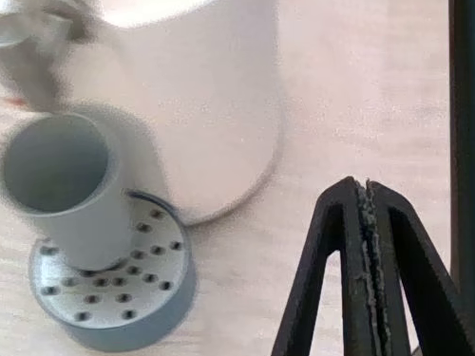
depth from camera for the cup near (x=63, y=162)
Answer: ~41.2cm
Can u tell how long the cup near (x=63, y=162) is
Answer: ~10.6cm
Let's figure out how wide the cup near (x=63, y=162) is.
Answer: ~7.4cm
